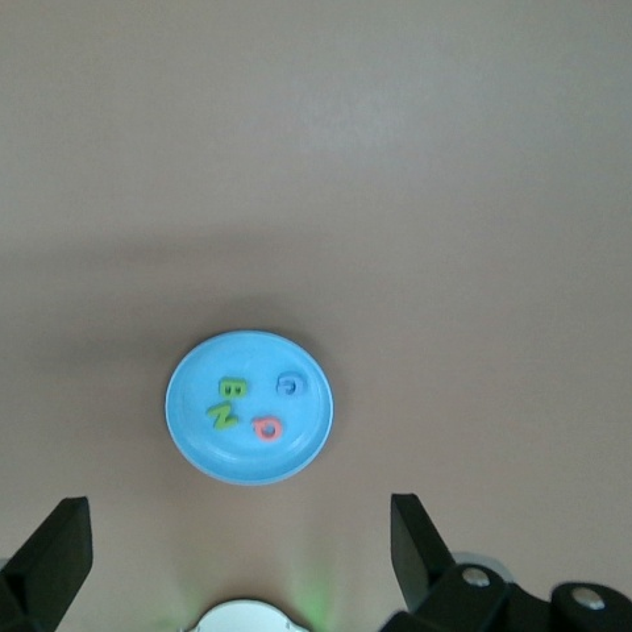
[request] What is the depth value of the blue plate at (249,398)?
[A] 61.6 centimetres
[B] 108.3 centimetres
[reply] A
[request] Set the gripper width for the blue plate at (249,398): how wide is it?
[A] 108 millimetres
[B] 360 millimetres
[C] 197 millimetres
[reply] C
